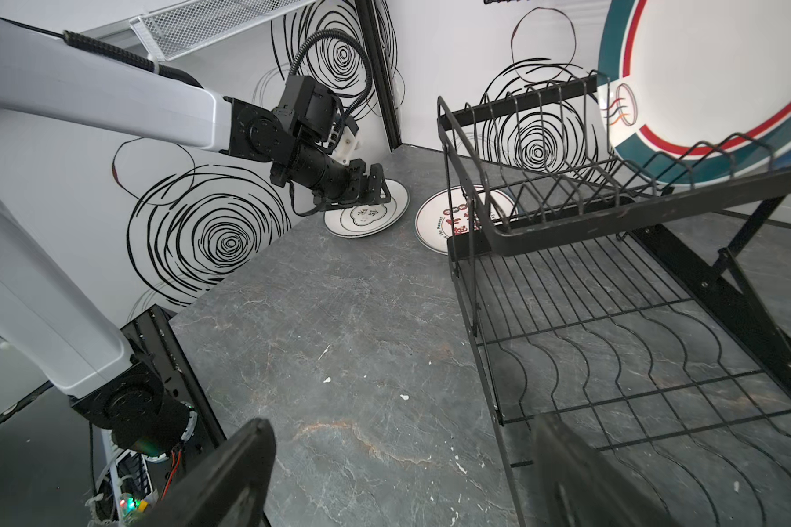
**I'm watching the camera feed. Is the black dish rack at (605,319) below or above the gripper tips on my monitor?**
Above

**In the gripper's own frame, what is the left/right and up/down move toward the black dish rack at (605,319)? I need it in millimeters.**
Right: 259 millimetres and down: 138 millimetres

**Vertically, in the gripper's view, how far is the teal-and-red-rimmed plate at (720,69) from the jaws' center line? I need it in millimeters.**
Up: 110 millimetres

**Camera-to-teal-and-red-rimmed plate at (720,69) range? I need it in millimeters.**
~225 millimetres

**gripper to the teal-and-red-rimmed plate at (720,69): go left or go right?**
Right

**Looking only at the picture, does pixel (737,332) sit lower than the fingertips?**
No

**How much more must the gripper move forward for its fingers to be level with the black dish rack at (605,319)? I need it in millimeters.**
~235 millimetres

